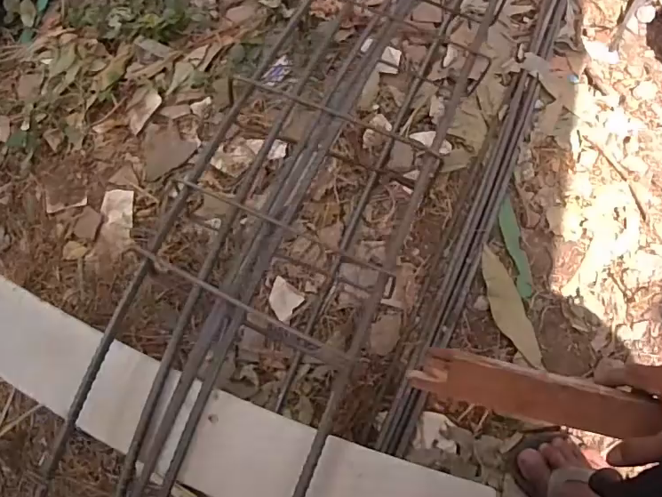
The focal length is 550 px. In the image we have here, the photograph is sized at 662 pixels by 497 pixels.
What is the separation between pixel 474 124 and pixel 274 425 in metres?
0.552

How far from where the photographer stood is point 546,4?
0.878m

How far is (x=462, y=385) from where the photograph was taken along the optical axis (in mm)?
446

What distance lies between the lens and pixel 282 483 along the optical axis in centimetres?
46.7

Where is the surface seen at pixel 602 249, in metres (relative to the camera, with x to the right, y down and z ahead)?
(0.396, 0.003, 0.732)

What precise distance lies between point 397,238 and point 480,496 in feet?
0.828

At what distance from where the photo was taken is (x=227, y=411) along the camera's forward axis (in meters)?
0.488

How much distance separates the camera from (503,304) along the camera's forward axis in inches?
27.71

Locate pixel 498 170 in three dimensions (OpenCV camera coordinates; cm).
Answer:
(24.8, -11.7, 78.1)

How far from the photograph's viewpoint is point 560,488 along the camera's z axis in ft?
1.860

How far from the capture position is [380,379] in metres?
0.683

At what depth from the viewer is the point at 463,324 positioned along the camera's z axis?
27.44 inches

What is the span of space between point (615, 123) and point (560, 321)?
1.218 ft

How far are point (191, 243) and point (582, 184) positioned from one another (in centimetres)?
59.4

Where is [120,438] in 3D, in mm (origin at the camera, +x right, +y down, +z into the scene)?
(-204, 177, 469)

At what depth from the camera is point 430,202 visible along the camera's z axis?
2.528 ft
